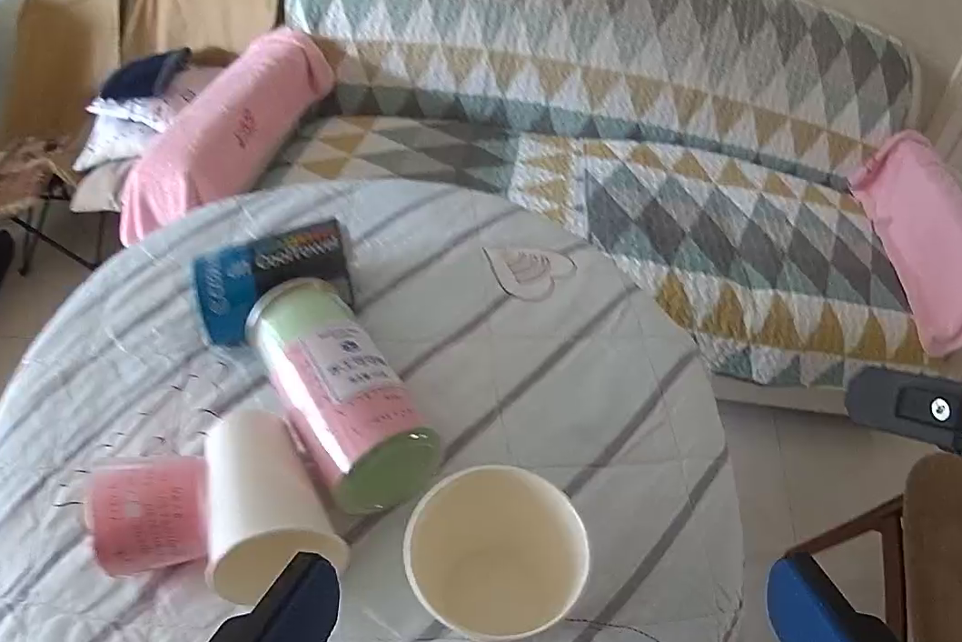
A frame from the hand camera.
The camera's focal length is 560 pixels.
<question>Which side edge of the image, right or left, would the pink roll reach first if pushed sideways along the shortest route out?</question>
<answer>Left.</answer>
<question>To slide the pink roll away from the pink-and-green canister at (344,394), which way do I push it, right or left, from the camera's view?</question>
<answer>Left.</answer>
<question>If you removed whichever of the dark blue canister at (272,275) or the cream paper cup is further right in the image, which would remain?</question>
<answer>The dark blue canister.</answer>
<question>If this image were shown on a transparent display and viewed from its back, is the dark blue canister at (272,275) to the right or left of the cream paper cup?</question>
<answer>Right.</answer>
